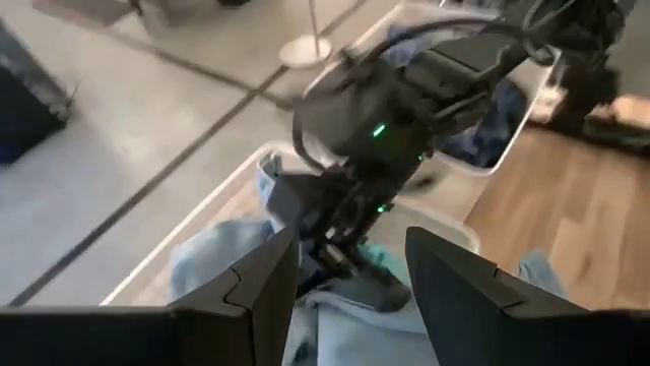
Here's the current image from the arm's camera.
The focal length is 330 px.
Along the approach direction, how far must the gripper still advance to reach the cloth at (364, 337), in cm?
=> About 13 centimeters.
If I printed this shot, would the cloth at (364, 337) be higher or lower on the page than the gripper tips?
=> In the shot, the cloth at (364, 337) appears lower than the gripper tips.
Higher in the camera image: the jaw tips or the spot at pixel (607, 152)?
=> The spot at pixel (607, 152) is higher in the camera image.
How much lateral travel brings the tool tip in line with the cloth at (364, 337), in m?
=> My estimate is 0.02 meters to the right.
